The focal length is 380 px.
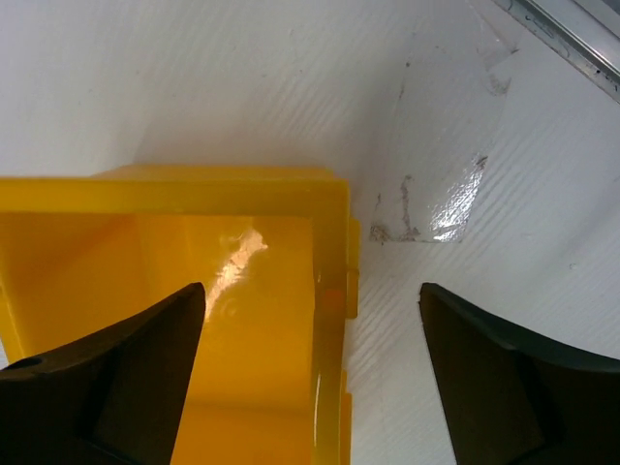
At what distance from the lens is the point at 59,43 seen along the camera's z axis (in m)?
0.17

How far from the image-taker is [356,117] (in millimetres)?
165

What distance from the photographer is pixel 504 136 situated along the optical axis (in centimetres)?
16.0

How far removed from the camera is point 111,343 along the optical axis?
0.09 m

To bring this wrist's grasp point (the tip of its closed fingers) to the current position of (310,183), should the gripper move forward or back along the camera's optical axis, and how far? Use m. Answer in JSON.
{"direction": "back", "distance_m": 0.039}

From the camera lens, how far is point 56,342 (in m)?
0.16

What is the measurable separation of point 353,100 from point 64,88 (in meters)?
0.13

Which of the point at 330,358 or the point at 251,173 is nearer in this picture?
the point at 330,358

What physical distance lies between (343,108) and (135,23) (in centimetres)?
9.6

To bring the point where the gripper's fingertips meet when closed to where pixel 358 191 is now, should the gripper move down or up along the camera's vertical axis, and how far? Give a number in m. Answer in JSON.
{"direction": "up", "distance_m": 0.040}

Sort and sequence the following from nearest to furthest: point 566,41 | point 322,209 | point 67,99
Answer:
1. point 322,209
2. point 566,41
3. point 67,99

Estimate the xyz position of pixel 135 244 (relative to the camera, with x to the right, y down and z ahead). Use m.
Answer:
(-0.095, 0.003, 0.197)

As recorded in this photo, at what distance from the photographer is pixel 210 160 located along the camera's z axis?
0.18m

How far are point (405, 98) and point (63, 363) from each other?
0.15m

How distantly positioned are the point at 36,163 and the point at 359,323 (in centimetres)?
18.4

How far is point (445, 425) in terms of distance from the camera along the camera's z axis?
221 mm

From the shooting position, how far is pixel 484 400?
0.09 m

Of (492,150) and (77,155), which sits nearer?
(492,150)

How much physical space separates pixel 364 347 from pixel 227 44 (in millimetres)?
161

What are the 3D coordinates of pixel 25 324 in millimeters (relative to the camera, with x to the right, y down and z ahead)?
(-112, 33, 145)

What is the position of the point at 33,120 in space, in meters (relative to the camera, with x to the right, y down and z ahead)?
(-0.137, -0.057, 0.182)

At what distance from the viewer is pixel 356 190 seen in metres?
0.18

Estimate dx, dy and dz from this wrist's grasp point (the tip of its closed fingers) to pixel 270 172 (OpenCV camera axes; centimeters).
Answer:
(-1.9, -4.7, 1.9)

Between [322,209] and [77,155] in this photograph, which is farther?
[77,155]

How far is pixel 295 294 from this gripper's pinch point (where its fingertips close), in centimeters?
5.4

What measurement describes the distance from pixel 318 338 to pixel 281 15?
12.8 cm

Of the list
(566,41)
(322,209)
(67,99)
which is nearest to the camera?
(322,209)
